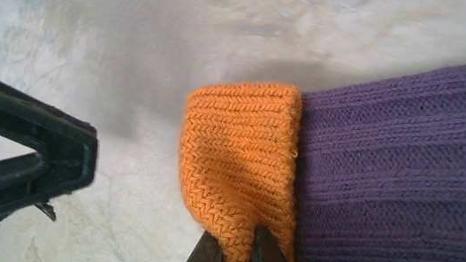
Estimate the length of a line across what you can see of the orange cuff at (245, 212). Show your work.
Real span ≈ 2.7 cm
Endpoints: (190, 210), (294, 215)
Span in pixels = √((294 - 190)² + (215 - 210)²) = 104 px
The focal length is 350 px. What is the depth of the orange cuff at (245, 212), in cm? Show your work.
Depth = focal length × real span / span in pixels = 350 × 2.7 / 104 = 9.1 cm
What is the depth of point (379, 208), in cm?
7.9
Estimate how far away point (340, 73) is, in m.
0.099
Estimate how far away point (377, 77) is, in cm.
9.2
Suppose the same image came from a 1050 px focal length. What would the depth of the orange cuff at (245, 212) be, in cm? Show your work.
Depth = focal length × real span / span in pixels = 1050 × 2.7 / 104 = 27.3 cm
